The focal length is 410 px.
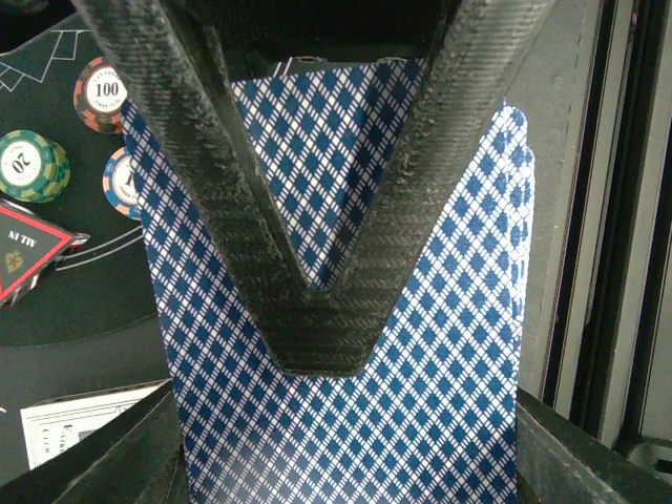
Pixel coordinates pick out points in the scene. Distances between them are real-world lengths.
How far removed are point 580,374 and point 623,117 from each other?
144 millimetres

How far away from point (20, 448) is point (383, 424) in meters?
0.292

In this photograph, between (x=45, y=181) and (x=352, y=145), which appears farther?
(x=45, y=181)

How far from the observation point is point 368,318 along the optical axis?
6.6 cm

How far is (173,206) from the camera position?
72 millimetres

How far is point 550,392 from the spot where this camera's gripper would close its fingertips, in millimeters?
182

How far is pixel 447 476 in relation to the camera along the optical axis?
7.6cm

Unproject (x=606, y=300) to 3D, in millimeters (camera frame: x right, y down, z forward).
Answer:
(145, 25, 220)

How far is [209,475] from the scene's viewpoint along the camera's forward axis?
0.082 metres

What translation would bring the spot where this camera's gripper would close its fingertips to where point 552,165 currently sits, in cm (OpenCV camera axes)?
(11.5, -8.1, 12.3)

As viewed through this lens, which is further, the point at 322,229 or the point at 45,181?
the point at 45,181

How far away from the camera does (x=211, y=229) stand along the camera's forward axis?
61 millimetres

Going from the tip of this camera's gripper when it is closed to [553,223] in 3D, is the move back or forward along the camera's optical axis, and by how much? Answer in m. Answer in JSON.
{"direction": "forward", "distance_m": 0.123}

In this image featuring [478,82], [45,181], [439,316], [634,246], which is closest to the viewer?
[478,82]

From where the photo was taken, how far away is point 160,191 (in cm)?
7.2

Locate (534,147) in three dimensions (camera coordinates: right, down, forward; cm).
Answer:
(10.6, -5.8, 21.9)

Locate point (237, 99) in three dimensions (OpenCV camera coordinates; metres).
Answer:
(-0.016, -0.025, 0.067)

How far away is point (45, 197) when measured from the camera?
24.5 cm

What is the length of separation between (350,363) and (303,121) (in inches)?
1.61

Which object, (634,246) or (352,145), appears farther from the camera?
(634,246)

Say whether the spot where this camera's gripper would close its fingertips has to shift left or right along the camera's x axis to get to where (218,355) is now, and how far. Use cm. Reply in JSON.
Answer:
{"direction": "left", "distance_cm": 2.3}

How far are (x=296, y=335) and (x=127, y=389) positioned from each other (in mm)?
206

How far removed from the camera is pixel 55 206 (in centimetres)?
25.1

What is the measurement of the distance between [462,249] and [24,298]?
28.4cm

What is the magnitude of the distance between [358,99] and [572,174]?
203 mm

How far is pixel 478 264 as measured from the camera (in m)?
0.069

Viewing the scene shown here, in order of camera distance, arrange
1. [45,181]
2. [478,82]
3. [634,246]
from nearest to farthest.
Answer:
[478,82], [634,246], [45,181]
